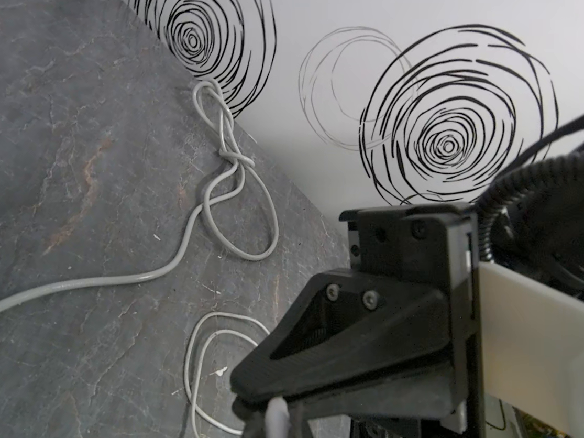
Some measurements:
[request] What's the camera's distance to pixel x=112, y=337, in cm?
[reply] 28.6
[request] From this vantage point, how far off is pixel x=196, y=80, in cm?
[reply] 63.2
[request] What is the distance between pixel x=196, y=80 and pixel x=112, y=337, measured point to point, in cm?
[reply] 47.4
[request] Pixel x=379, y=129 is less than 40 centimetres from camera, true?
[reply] no
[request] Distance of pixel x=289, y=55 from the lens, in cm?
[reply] 64.7
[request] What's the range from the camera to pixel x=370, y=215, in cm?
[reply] 16.9
